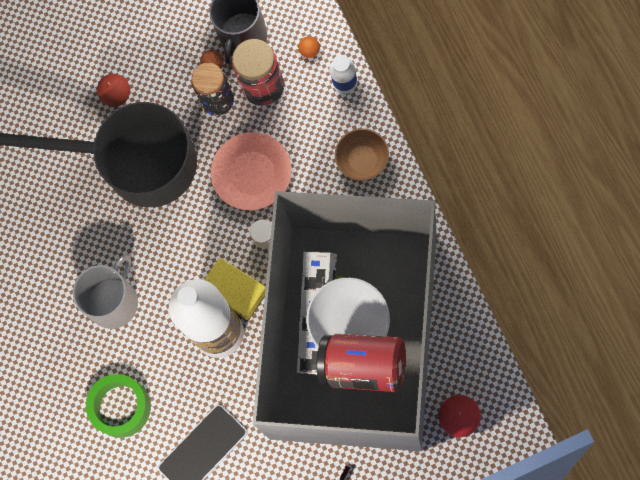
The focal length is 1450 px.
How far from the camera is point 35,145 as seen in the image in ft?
8.310

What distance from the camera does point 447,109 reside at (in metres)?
3.458

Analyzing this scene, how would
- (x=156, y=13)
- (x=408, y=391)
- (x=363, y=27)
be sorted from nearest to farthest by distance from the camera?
(x=408, y=391) → (x=156, y=13) → (x=363, y=27)

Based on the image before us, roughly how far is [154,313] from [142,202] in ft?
0.648

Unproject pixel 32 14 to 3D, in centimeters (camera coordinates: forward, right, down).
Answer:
(271.6, -53.9, -42.3)

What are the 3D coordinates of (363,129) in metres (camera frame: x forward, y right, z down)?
(2.566, 0.077, -0.196)

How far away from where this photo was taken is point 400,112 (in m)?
3.467

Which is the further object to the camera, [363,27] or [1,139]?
[363,27]

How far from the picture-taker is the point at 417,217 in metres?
2.422

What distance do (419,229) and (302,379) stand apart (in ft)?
1.076

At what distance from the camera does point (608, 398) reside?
3.256 metres

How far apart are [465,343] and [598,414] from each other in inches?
34.41

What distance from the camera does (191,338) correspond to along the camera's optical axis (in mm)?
2363

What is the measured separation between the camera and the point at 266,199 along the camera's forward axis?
2571 millimetres

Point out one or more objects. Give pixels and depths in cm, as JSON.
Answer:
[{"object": "bowl", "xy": [361, 154], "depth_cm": 258.5}, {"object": "mug", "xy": [106, 295], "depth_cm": 256.5}]

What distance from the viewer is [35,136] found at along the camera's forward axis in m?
2.538

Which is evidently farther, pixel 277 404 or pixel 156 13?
pixel 156 13

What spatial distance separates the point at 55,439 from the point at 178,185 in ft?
1.610
